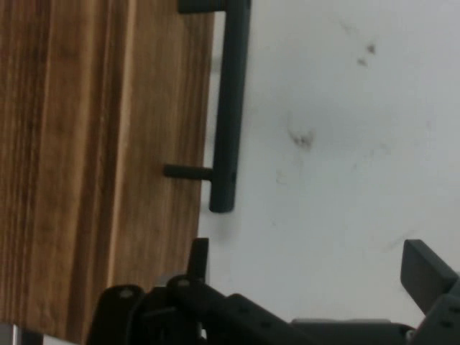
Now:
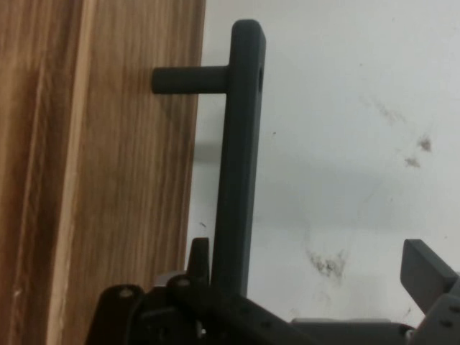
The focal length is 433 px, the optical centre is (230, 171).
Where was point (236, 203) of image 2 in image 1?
[231, 81]
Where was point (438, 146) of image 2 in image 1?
[379, 49]
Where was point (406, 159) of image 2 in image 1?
[358, 61]
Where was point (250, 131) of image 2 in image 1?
[240, 35]
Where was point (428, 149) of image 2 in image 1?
[373, 52]
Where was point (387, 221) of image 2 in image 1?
[342, 105]
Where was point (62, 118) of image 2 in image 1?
[123, 22]
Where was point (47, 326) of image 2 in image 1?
[119, 144]
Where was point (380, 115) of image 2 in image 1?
[341, 29]
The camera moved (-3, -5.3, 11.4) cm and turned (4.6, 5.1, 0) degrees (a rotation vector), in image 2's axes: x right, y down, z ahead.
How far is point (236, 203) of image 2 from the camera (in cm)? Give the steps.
Same point in image 1: (231, 81)
Lens distortion: small
With the camera's turn undone = (231, 81) rotated by (-4.6, -5.1, 0) degrees = (193, 117)
Parallax in y = 117 − 203 = -86 px
Pixels from centre = 117 − 171 = -54 px
Depth = (focal length × move down − pixels from centre × move ahead) / parallax = (433 × (-5.3) − (-54) × 11.4) / (-86) = (-2294.9 − (-615.6)) / (-86) = -1679.3 / (-86) = 19.5 cm
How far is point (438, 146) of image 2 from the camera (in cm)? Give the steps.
Same point in image 1: (379, 49)
Lens distortion: small
With the camera's turn undone = (379, 49) rotated by (-4.6, -5.1, 0) degrees = (335, 88)
Parallax in x = 335 − 438 = -103 px
Pixels from centre = 335 − 230 = 105 px
Depth = (focal length × move right − pixels from centre × move ahead) / parallax = (433 × (-3) − 105 × 11.4) / (-103) = (-1299 − 1197) / (-103) = -2496 / (-103) = 24.2 cm
